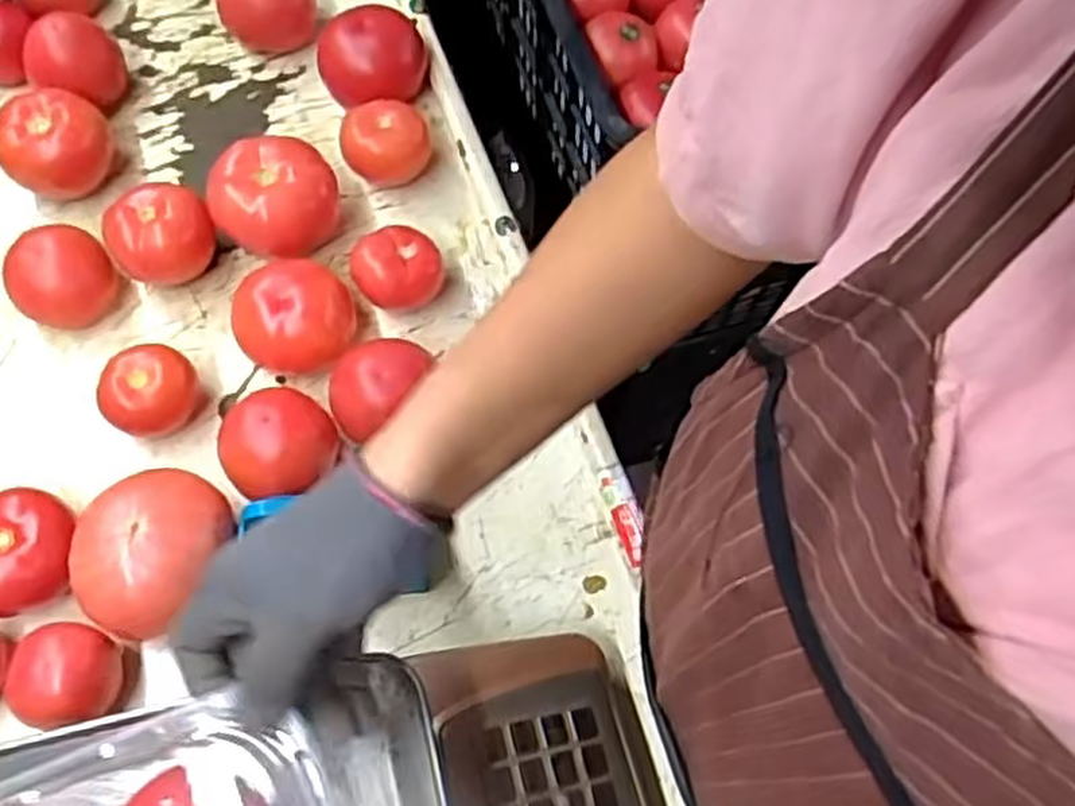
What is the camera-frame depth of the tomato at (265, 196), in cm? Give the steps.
Opposite edges: (205, 196), (340, 196)
True size parallel to the image plane ≈ 9.6 cm
Apparent size = 340 − 205 = 135 px
Focal length ≈ 910 px
Distance = focal length × true size / apparent size = 910 × 9.6 / 135 = 64.7 cm
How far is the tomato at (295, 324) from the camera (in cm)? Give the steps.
Opposite edges: (231, 317), (358, 317)
True size parallel to the image plane ≈ 8.6 cm
Apparent size = 358 − 231 = 127 px
Distance = focal length × true size / apparent size = 910 × 8.6 / 127 = 61.6 cm
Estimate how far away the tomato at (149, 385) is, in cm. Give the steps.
Opposite edges: (96, 391), (202, 391)
True size parallel to the image plane ≈ 6.9 cm
Apparent size = 202 − 96 = 106 px
Distance = focal length × true size / apparent size = 910 × 6.9 / 106 = 59.2 cm
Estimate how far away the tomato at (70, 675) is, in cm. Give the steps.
Opposite edges: (4, 680), (124, 680)
True size parallel to the image plane ≈ 7.0 cm
Apparent size = 124 − 4 = 120 px
Distance = focal length × true size / apparent size = 910 × 7.0 / 120 = 53.1 cm
